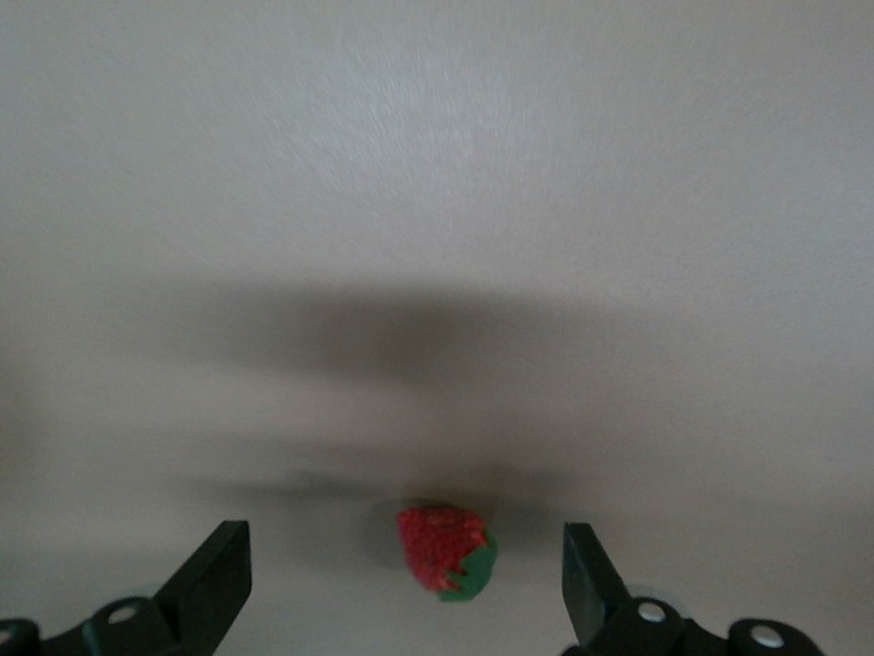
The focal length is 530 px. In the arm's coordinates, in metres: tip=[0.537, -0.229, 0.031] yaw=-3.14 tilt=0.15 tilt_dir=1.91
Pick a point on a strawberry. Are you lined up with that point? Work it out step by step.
Strawberry: pixel (451, 547)
Where the gripper would land: (408, 477)
Error right in the picture ≈ 0.014 m
Error up in the picture ≈ -0.016 m
Picture right, in the arm's axes = (cos(yaw), sin(yaw)) = (cos(-3.14), sin(-3.14)) = (-1.000, -0.002)
Picture up, in the arm's axes = (-sin(yaw), cos(yaw)) = (0.002, -1.000)
Move = error right × picture right + error up × picture up = 0.014 × (-1.000, -0.002) + (-0.016) × (0.002, -1.000) = (-0.014, 0.016) m
Goal = tip + move = (0.537, -0.229) + (-0.014, 0.016) = (0.523, -0.213) m
Distance to move = √((-0.014)² + 0.016²) = 0.021 m
Lined up (within 0.02 m)? 0.021 ≥ 0.02, so no
